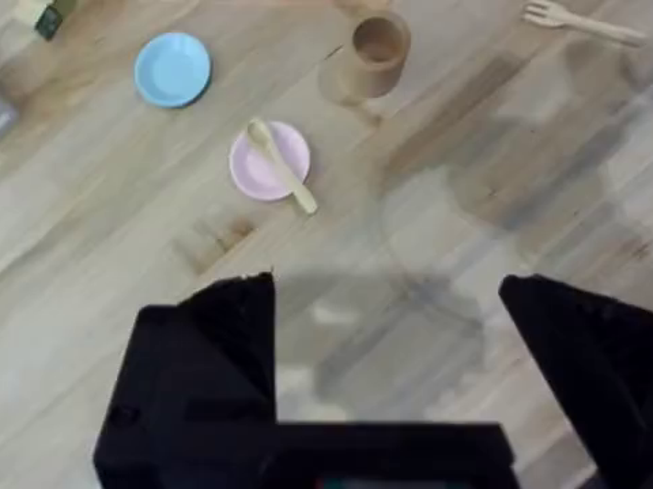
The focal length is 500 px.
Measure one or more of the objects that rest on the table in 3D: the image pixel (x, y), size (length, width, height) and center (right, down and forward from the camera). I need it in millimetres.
brown cup: [372, 60], [65, 59, 62], [43, -177, 477] mm

